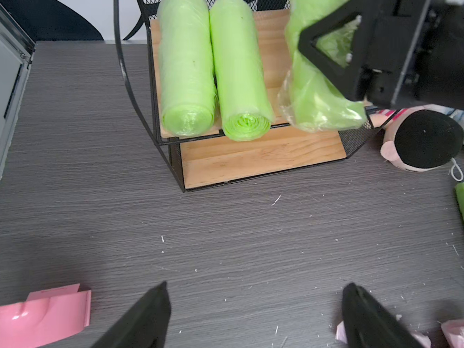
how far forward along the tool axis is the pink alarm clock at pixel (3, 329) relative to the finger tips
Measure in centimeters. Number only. 6.3
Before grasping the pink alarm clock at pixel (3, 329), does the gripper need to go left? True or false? True.
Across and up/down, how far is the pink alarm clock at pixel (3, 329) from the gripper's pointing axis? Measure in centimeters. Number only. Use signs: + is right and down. (-22.3, 12.5)
